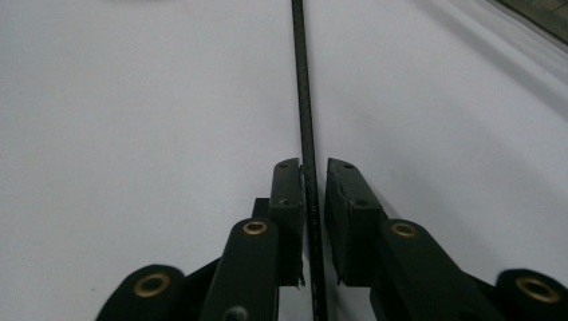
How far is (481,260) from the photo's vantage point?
0.099m

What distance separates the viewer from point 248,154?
122mm

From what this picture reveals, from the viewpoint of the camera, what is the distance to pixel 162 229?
4.46 inches

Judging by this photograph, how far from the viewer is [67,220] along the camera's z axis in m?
0.118

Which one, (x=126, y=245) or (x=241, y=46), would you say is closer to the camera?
(x=126, y=245)

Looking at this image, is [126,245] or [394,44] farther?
[394,44]

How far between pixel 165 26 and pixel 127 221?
106mm

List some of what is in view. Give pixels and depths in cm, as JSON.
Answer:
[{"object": "chopstick", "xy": [302, 80], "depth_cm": 13.4}]

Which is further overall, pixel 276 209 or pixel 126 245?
pixel 126 245

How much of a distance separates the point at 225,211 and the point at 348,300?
5.4 centimetres

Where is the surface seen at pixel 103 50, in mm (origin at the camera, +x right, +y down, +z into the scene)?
(-96, -59, 154)

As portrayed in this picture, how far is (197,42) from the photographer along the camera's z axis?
0.150 meters

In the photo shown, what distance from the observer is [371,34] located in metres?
0.142

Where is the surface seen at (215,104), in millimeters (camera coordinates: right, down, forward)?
(-32, -26, 134)

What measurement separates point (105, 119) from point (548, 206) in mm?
186

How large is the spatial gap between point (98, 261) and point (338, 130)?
0.108 meters

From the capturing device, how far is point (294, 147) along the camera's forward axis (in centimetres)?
12.2

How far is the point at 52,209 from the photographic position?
0.121 metres
